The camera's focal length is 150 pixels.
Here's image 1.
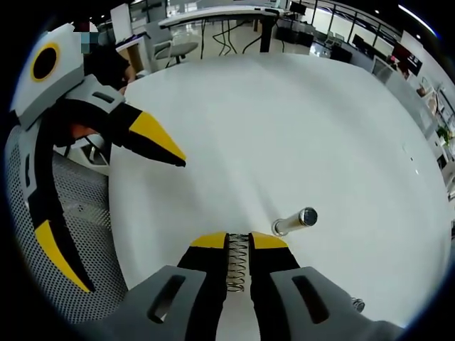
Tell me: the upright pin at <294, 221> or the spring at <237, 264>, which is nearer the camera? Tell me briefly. Pretty sure it's the upright pin.
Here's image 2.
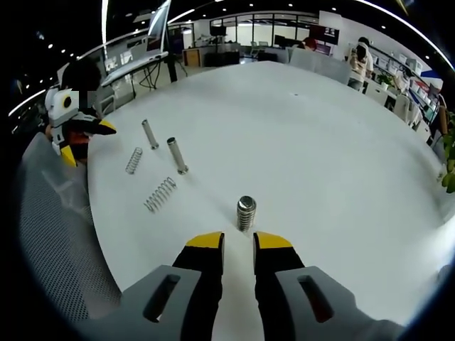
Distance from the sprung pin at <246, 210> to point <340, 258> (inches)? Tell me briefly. Roughly 5.1 inches.
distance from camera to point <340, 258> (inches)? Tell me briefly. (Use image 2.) Point <340, 258> sits about 4.6 inches away.
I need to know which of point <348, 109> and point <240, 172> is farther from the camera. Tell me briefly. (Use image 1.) I'd go with point <348, 109>.
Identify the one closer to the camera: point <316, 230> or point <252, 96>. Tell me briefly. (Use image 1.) Point <316, 230> is nearer the lens.
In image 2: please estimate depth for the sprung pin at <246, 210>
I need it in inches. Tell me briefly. It's roughly 4.7 inches from the lens.
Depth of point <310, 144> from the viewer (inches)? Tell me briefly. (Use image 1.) 6.8 inches from the camera.
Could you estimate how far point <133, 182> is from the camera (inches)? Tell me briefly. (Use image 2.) That's 7.8 inches.
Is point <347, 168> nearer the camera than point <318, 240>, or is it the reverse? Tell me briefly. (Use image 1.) Point <318, 240> is closest.
